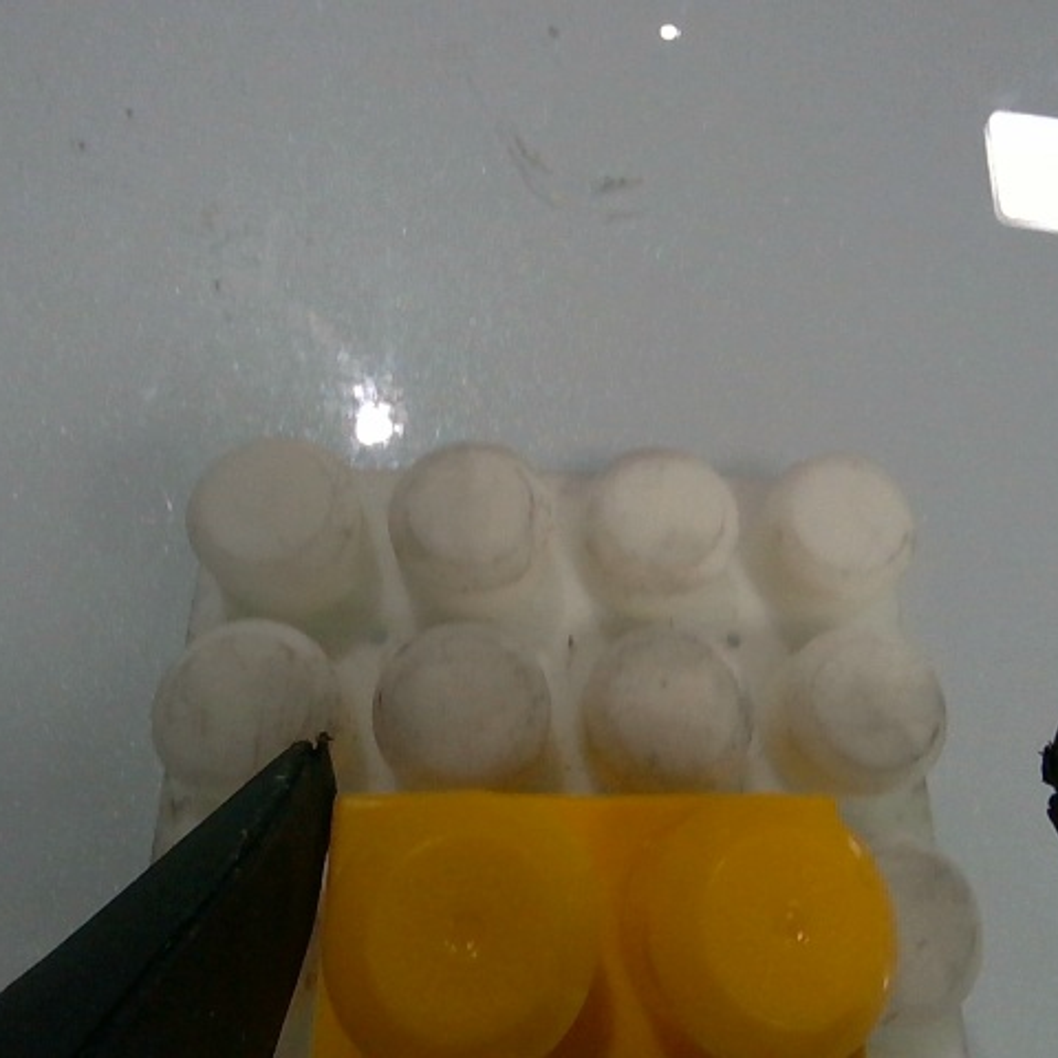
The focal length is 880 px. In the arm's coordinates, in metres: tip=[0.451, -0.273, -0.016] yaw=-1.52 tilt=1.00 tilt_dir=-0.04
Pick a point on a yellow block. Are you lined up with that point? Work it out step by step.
Yellow block: pixel (611, 926)
Where the gripper would land if lowered vertically: (634, 760)
Gap right in the image ≈ -0.006 m
Gap up in the image ≈ -0.022 m
Image right, in the arm's axes = (cos(yaw), sin(yaw)) = (cos(-1.52), sin(-1.52)) = (0.051, -0.999)
Image up, in the arm's axes = (-sin(yaw), cos(yaw)) = (0.999, 0.051)
Move = gap right * image right + gap up * image up = -0.006 * (0.051, -0.999) + (-0.022) * (0.999, 0.051) = (-0.022, 0.005) m
New position = tip + move = (0.451, -0.273) + (-0.022, 0.005) = (0.429, -0.268) m
Distance to move = sqrt((-0.022)^2 + 0.005^2) = 0.023 m
Lined up (within 0.02 m)? 0.023 >= 0.02, so no
